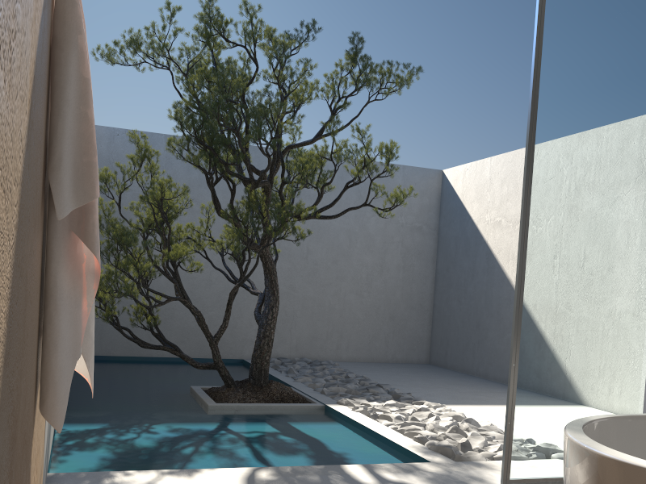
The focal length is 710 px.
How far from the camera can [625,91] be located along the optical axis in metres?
4.00

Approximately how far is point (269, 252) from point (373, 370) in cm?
304

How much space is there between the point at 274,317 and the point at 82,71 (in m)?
4.23

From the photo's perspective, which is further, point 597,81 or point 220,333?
point 220,333

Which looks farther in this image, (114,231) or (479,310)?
(479,310)

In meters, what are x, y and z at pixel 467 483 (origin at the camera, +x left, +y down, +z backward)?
(-0.78, 1.30, -3.72)

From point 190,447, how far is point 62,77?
2867 millimetres

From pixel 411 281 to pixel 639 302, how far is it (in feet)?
19.8

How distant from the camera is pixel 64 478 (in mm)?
3411

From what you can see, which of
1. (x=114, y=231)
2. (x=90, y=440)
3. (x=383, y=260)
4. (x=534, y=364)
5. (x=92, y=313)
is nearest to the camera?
(x=92, y=313)

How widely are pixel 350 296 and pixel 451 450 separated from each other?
211 inches

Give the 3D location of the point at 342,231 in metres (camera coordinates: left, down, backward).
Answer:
(-0.27, -0.13, -9.70)

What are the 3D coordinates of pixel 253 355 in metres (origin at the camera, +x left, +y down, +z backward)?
(0.61, 1.00, -6.22)

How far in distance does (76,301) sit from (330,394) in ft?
14.8

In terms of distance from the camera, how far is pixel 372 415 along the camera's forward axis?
5.55 meters

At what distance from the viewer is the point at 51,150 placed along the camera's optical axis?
6.89 feet

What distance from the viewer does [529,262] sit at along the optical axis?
378 centimetres

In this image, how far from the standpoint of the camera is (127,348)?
874 centimetres

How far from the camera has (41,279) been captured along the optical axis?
222 cm

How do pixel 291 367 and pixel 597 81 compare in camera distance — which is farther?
pixel 291 367

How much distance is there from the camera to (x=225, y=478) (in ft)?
11.7

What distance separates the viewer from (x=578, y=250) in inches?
153

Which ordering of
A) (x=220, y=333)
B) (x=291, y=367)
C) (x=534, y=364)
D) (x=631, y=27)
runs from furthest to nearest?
1. (x=291, y=367)
2. (x=220, y=333)
3. (x=631, y=27)
4. (x=534, y=364)
